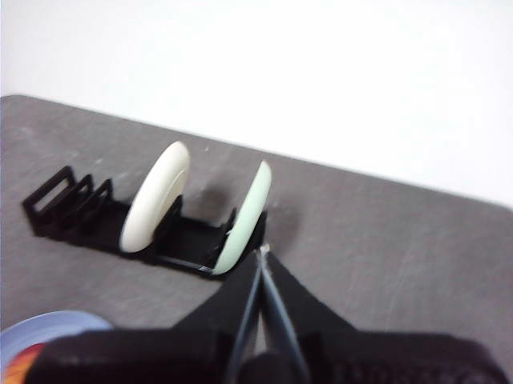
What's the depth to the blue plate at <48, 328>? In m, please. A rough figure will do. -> 0.52 meters, roughly.
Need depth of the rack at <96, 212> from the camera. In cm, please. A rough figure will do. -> About 67 centimeters from the camera.
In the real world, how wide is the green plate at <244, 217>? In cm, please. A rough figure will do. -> Probably around 3 centimeters.
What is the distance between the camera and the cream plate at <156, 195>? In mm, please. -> Depth: 518 millimeters.
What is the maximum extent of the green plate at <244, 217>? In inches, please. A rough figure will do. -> Somewhere around 7 inches.
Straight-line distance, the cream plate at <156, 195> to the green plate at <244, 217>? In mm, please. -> Close to 133 millimeters.
